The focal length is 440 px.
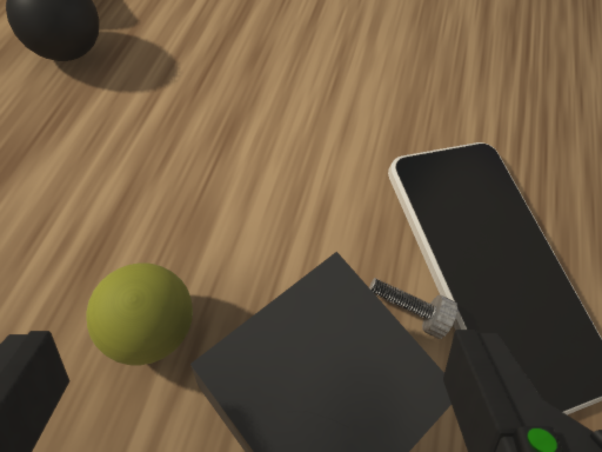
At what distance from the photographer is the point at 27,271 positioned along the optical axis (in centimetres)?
19.7

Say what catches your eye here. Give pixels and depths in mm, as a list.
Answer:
- cube (323, 372): 139 mm
- ball (139, 313): 159 mm
- phone (500, 267): 228 mm
- bolt (432, 312): 207 mm

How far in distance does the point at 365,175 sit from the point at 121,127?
13.4cm

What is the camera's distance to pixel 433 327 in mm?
203

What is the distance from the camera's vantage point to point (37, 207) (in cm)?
21.0

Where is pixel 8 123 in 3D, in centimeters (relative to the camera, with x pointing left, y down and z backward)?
(14.9, -5.2, -22.6)

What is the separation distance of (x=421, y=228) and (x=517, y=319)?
0.063m

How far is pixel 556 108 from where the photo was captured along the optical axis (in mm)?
299

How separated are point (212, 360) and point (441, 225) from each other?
14.7cm

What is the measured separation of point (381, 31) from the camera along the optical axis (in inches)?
11.94

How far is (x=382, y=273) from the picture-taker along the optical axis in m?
0.225

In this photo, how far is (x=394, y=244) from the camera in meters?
0.233

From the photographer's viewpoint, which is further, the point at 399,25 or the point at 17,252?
the point at 399,25

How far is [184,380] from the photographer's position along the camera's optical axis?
0.188m

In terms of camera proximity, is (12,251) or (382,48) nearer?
(12,251)

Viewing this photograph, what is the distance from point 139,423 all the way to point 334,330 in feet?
0.309

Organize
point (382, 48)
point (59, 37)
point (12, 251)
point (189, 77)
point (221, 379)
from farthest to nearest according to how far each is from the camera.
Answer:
point (382, 48) > point (189, 77) > point (59, 37) > point (12, 251) > point (221, 379)

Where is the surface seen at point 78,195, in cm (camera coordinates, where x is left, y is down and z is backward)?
(10.8, -1.5, -21.6)
